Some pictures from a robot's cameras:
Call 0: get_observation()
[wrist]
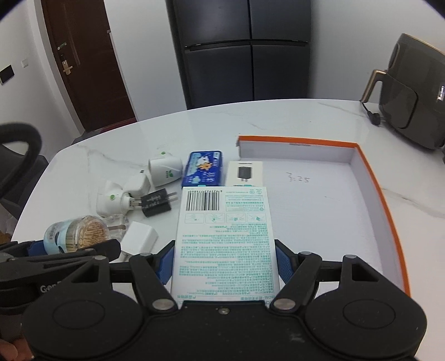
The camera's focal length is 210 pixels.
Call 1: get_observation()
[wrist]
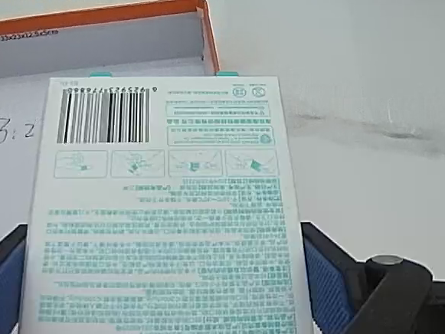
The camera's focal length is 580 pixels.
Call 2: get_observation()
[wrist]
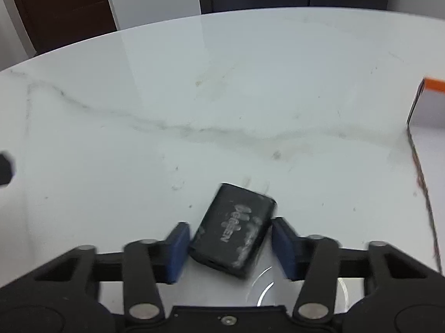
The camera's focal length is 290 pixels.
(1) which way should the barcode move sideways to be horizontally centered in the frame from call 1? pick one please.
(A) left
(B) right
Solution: (B) right
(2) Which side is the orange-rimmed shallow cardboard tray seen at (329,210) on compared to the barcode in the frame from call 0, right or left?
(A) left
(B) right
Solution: (B) right
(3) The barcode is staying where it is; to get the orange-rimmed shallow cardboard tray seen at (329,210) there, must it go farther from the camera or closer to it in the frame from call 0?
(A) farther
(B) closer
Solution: (B) closer
